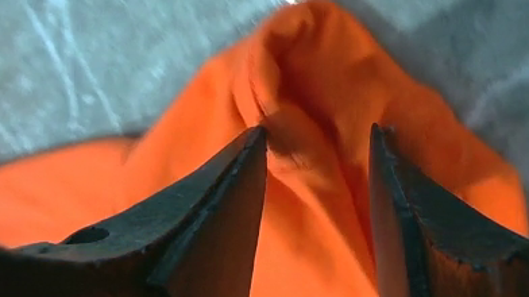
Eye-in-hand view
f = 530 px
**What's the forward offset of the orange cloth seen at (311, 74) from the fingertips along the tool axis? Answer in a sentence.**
Ignoring sideways offset, the orange cloth is ahead of the fingertips along the tool axis by 1.5 cm.

